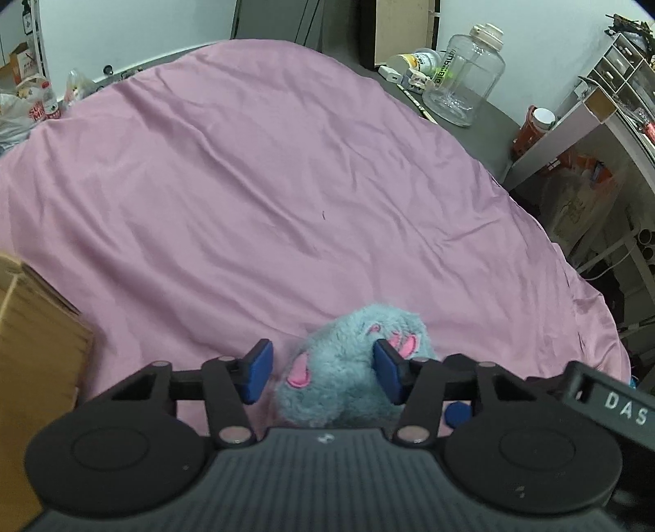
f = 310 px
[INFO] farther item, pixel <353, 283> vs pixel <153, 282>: pixel <353, 283>
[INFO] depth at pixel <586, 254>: 0.555 metres
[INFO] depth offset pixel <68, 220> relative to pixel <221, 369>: 0.095 metres
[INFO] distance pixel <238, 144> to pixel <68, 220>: 0.178 metres
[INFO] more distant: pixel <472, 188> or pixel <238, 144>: pixel <472, 188>
